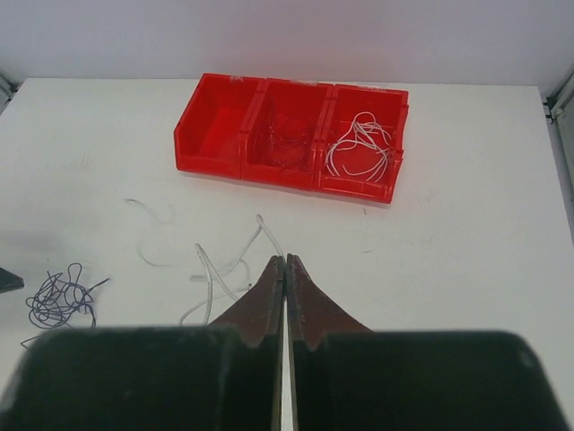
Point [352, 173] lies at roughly 573 mm from the camera.
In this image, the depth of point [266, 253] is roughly 539 mm.
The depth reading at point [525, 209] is 521 mm.
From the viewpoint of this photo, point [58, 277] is 563 mm away.
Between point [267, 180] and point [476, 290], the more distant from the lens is point [267, 180].
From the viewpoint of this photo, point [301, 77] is 693 mm away.
